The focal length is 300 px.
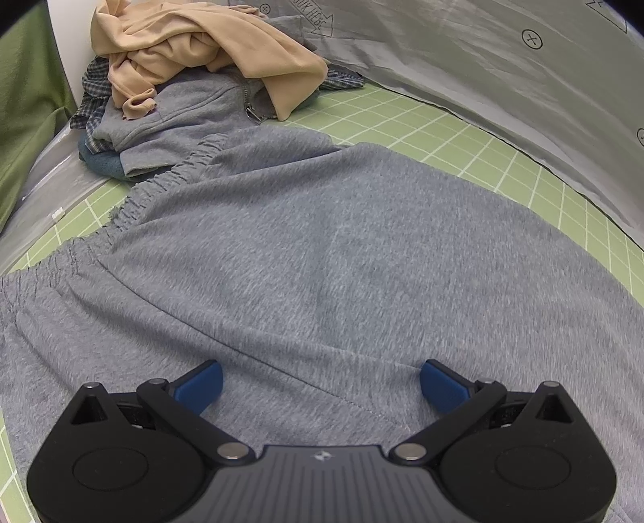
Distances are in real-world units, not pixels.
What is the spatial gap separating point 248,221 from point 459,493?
189 mm

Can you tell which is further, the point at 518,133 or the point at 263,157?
the point at 518,133

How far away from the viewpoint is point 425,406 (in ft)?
0.42

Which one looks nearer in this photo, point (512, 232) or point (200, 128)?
point (512, 232)

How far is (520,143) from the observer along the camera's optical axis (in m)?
0.31

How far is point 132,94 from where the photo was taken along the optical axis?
24.4 centimetres

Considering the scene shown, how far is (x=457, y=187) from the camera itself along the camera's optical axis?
0.24 meters

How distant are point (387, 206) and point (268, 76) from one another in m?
0.21

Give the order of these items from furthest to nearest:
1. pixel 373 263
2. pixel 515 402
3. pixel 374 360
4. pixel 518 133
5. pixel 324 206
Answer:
pixel 518 133 > pixel 324 206 > pixel 373 263 > pixel 374 360 > pixel 515 402

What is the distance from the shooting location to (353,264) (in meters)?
0.18

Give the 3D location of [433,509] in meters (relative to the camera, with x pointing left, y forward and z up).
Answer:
(-0.020, 0.042, -0.039)

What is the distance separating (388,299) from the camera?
169 mm

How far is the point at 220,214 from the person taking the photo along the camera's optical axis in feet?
0.64

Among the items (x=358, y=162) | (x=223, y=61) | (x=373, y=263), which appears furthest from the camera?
(x=223, y=61)

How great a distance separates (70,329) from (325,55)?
56.5 cm

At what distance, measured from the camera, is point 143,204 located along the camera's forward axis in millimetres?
194

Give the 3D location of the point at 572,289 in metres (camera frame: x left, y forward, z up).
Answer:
(-0.209, 0.187, 0.002)

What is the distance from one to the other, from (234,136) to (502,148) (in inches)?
12.70

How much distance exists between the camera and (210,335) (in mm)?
140

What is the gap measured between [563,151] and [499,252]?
0.26 m

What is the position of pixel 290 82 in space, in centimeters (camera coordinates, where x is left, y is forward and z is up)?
(3.7, 28.4, 24.2)

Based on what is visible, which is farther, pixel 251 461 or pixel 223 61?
pixel 223 61
